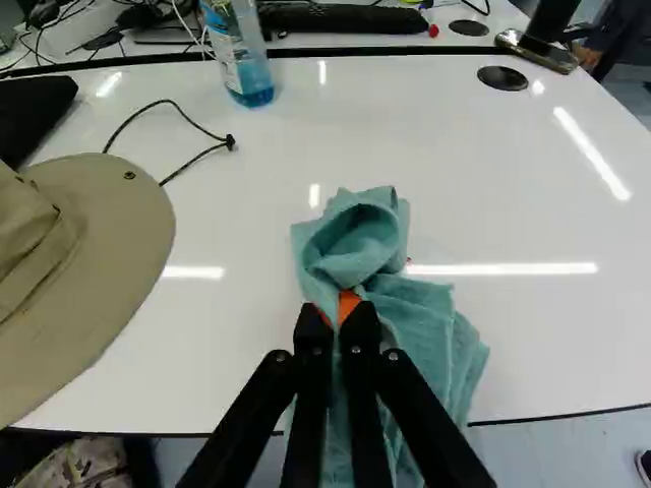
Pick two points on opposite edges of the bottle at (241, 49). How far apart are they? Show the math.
Physical size ≈ 7.0 cm
Edges: (217, 56), (264, 44)
Apparent size = √((264 - 217)² + (56 - 44)²) = 49 px
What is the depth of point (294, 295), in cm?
22.6
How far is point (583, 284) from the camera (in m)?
0.232
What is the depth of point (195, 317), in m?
0.214
